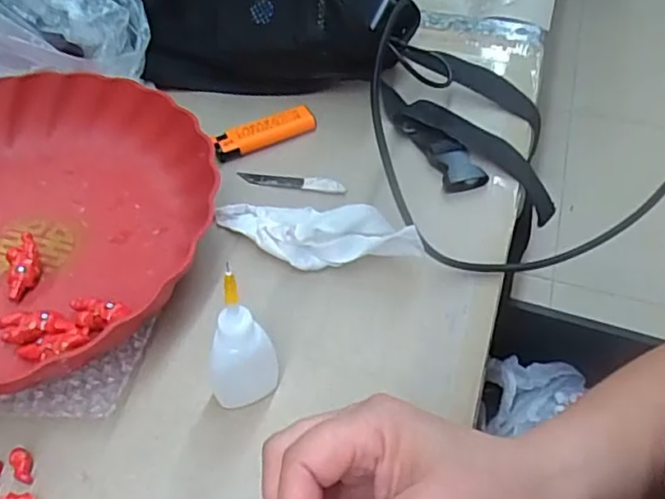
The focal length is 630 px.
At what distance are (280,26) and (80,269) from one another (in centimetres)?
24.1

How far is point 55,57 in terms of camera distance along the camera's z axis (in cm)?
43.3

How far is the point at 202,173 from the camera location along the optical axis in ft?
1.338

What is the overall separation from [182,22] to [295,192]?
0.565 feet

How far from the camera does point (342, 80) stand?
53.7cm

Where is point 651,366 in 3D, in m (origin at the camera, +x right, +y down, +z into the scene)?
(0.166, 0.060, 0.334)

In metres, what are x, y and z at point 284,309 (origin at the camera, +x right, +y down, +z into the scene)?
(-0.028, 0.035, 0.379)

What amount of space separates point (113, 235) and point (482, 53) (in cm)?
36.3

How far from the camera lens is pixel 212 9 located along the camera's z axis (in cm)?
49.0

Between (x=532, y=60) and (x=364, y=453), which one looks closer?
(x=364, y=453)

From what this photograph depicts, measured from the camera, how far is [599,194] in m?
1.553

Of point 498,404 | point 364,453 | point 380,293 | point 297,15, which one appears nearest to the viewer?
point 364,453

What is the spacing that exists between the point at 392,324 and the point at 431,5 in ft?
1.365

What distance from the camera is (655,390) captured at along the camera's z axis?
12.41 inches

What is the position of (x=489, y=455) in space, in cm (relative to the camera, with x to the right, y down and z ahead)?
(6.2, 8.1, 25.6)

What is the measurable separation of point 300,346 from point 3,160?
0.879 feet

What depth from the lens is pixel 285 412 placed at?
13.20 inches

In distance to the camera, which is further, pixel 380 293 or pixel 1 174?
pixel 1 174

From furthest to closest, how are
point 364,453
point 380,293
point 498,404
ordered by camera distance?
point 498,404
point 380,293
point 364,453

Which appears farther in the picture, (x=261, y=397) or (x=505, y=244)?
(x=505, y=244)

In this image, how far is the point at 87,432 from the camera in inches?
12.88

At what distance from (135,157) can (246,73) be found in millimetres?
148

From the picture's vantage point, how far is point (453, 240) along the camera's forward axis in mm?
450
